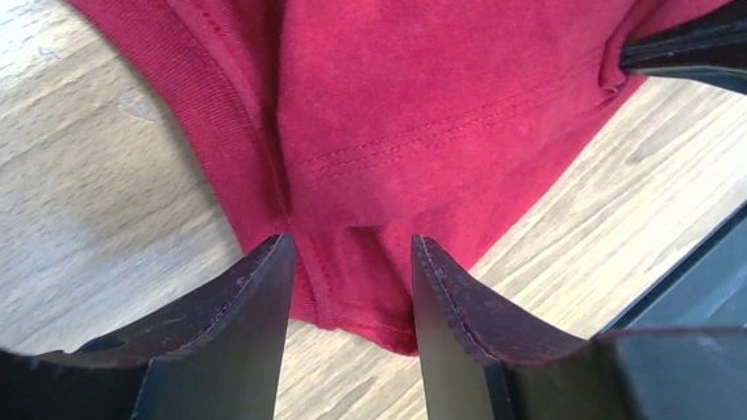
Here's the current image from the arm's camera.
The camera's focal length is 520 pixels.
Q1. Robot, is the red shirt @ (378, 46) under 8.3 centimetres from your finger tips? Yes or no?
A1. Yes

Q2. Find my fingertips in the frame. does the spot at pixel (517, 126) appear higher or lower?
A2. Higher

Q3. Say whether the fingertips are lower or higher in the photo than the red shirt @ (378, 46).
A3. Lower

